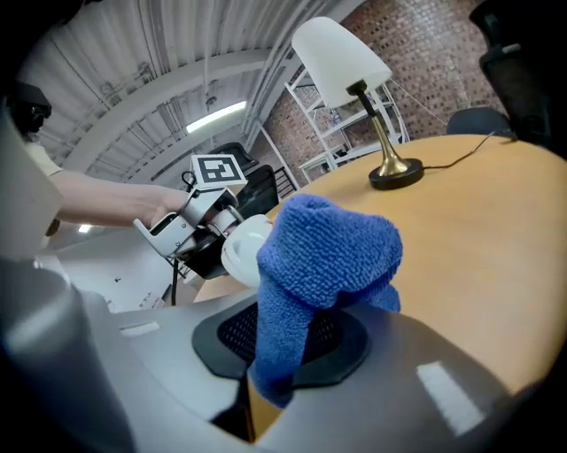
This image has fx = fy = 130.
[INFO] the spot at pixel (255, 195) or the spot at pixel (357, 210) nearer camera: spot at pixel (357, 210)
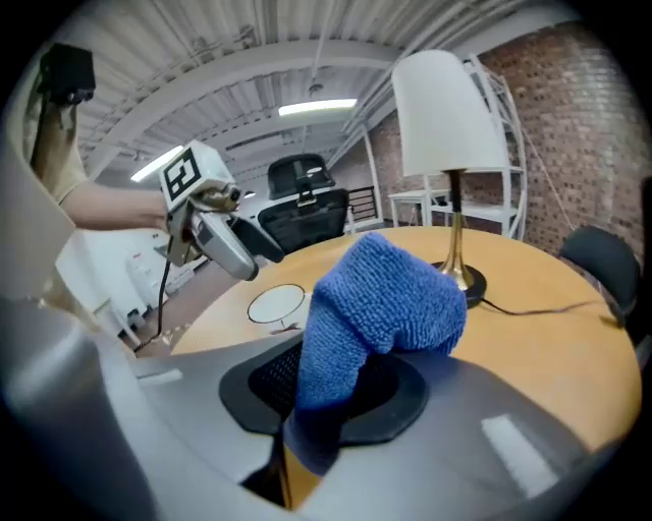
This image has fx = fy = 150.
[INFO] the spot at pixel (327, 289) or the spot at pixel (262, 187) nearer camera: spot at pixel (327, 289)
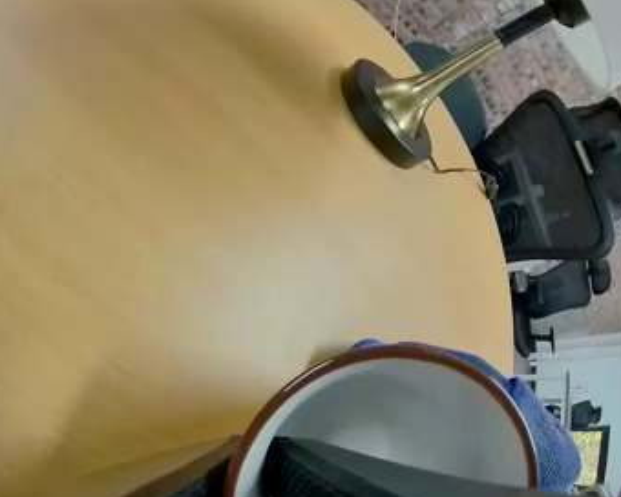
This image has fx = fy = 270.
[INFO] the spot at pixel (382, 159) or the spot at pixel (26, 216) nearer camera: spot at pixel (26, 216)
